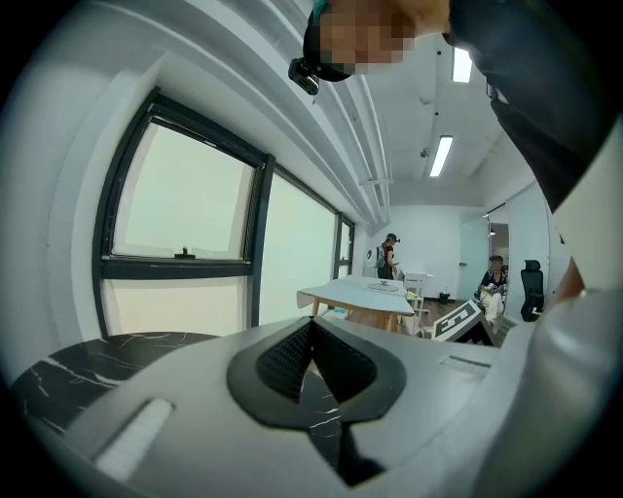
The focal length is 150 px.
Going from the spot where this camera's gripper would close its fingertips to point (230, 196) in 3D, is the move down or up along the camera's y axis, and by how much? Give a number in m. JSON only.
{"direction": "up", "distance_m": 0.384}

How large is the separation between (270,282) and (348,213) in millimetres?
1978

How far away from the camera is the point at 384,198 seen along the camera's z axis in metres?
2.309

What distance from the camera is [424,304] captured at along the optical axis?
9.766 feet

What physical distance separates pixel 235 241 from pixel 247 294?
1.311ft

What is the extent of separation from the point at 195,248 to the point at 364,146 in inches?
63.34

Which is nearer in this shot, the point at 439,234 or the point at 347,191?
the point at 347,191

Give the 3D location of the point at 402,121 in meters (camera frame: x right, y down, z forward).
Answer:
(1.527, -2.101, 1.813)

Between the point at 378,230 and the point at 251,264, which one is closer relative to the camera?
the point at 251,264

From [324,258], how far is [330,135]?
1.617 meters

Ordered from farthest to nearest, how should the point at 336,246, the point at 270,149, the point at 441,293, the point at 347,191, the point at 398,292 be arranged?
the point at 441,293, the point at 336,246, the point at 347,191, the point at 398,292, the point at 270,149

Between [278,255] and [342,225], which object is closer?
[278,255]

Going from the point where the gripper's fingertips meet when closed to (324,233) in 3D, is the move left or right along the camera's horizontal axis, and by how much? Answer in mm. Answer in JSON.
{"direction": "right", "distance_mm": 178}

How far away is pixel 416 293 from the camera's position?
239.9 centimetres

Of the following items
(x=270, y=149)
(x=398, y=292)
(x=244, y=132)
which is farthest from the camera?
(x=398, y=292)

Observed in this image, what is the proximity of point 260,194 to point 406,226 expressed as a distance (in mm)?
3948

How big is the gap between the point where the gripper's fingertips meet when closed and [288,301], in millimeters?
1531

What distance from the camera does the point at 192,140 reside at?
61.1 cm

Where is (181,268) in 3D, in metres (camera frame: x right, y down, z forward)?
(-0.687, 0.128, 0.619)

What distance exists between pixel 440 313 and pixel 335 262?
2673 millimetres

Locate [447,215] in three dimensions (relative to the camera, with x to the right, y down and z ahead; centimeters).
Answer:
(366.4, -79.7, 312.9)

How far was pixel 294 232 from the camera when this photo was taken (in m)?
1.555

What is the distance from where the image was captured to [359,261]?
11.060 feet

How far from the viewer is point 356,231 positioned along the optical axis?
11.382 feet

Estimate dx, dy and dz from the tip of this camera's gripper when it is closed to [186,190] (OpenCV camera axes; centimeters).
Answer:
(-72.6, -36.6, 55.0)

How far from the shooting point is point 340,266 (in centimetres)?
283.9

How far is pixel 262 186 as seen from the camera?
103.2cm
